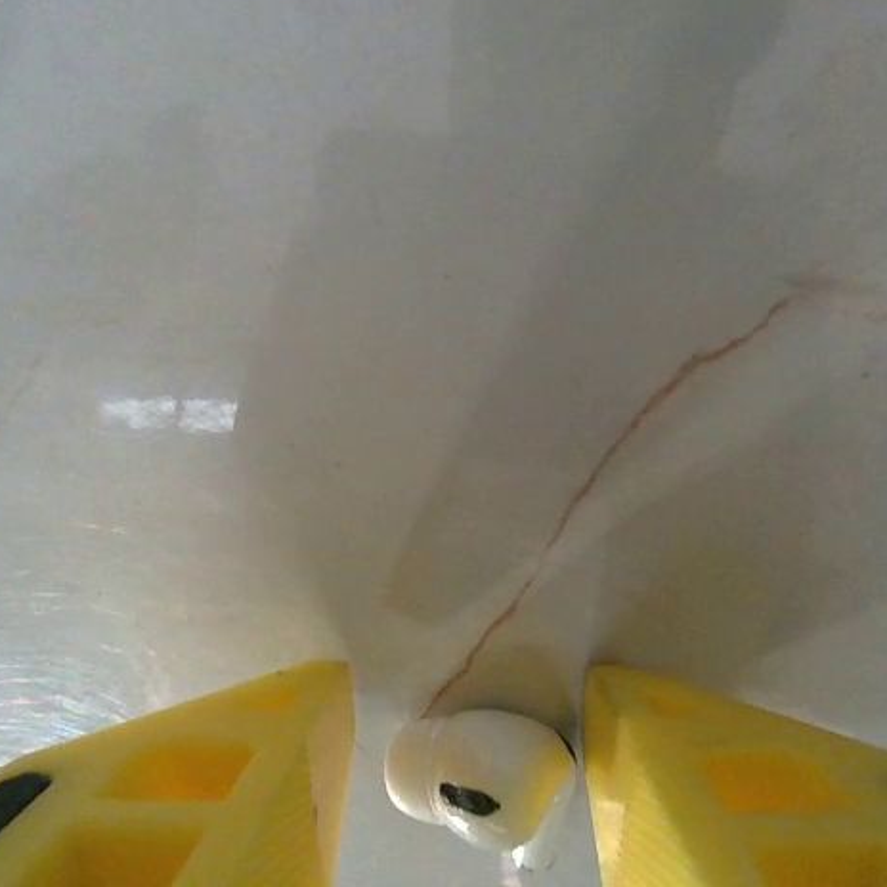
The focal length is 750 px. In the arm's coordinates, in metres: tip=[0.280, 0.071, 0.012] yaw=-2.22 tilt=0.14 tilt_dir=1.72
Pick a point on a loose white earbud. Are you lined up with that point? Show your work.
Loose white earbud: pixel (480, 778)
Spot straight below the gripper: (469, 696)
Error right in the picture ~ 0.002 m
Error up in the picture ~ -0.001 m
Picture right, in the arm's axes = (cos(yaw), sin(yaw)) = (cos(-2.22), sin(-2.22)) = (-0.605, -0.797)
Picture up, in the arm's axes = (-sin(yaw), cos(yaw)) = (0.797, -0.605)
Move = error right * picture right + error up * picture up = 0.002 * (-0.605, -0.797) + (-0.001) * (0.797, -0.605) = (-0.002, -0.001) m
Target = tip + move = (0.280, 0.071) + (-0.002, -0.001) = (0.278, 0.070) m
Distance to move = sqrt((-0.002)**2 + (-0.001)**2) = 0.002 m
Lined up (within 0.02 m)? 0.002 < 0.02, so yes
